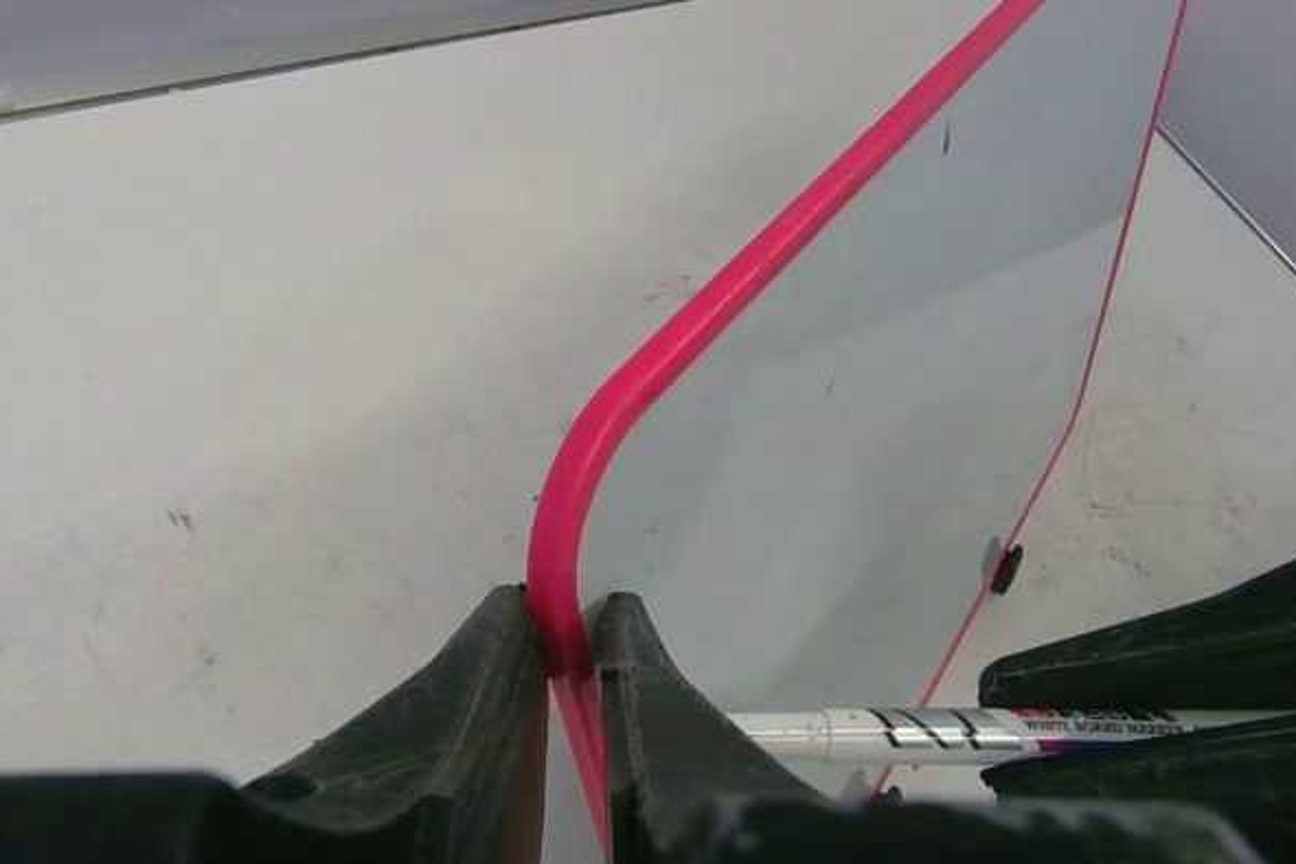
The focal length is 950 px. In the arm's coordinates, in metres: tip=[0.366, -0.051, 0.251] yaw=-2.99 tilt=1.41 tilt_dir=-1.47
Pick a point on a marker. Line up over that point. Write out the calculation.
Marker: at (876, 733)
Spot straight below the gripper: (569, 611)
Gap right in the image ~ 0.059 m
Gap up in the image ~ -0.012 m
Image right, in the arm's axes = (cos(yaw), sin(yaw)) = (cos(-2.99), sin(-2.99)) = (-0.989, -0.151)
Image up, in the arm's axes = (-sin(yaw), cos(yaw)) = (0.151, -0.989)
Move = gap right * image right + gap up * image up = 0.059 * (-0.989, -0.151) + (-0.012) * (0.151, -0.989) = (-0.060, 0.003) m
Goal = tip + move = (0.366, -0.051) + (-0.060, 0.003) = (0.306, -0.048) m
Distance to move = sqrt((-0.060)**2 + 0.003**2) = 0.060 m
Lined up before the move (within 0.02 m)? 0.060 >= 0.02, so no
